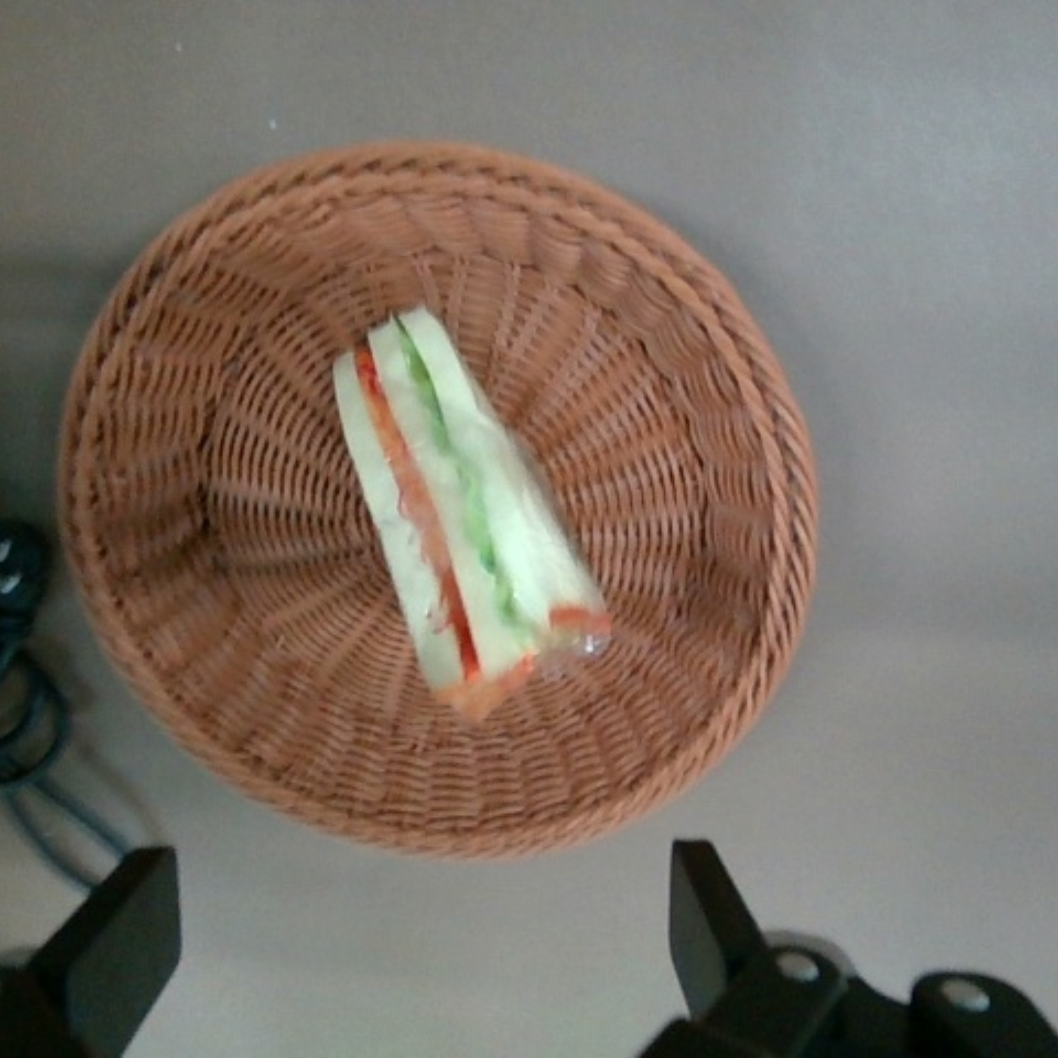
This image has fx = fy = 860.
- how wide is the basket, more than 70 centimetres? Reply YES or NO.
- NO
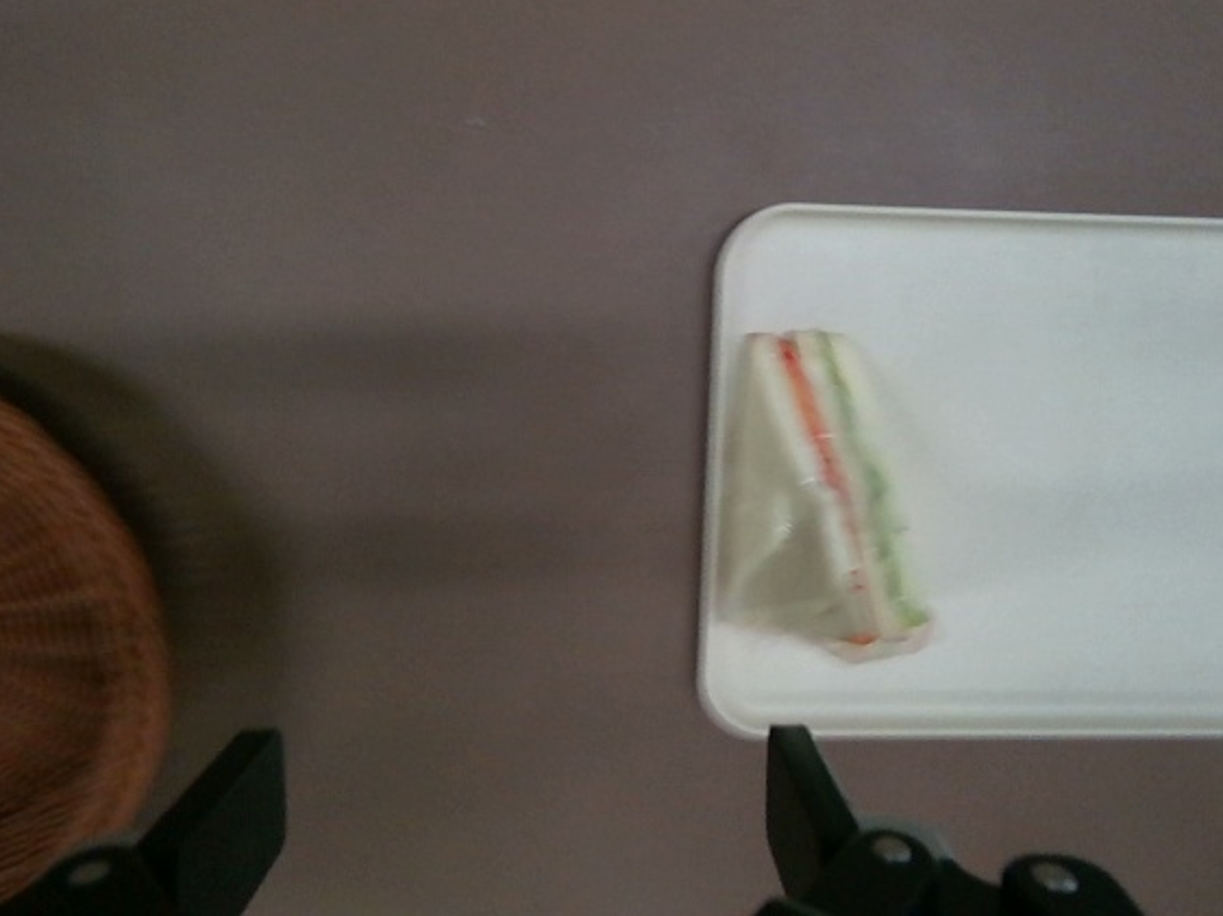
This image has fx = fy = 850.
- how wide is the sandwich, more than 4 centimetres? Reply YES or NO.
- YES
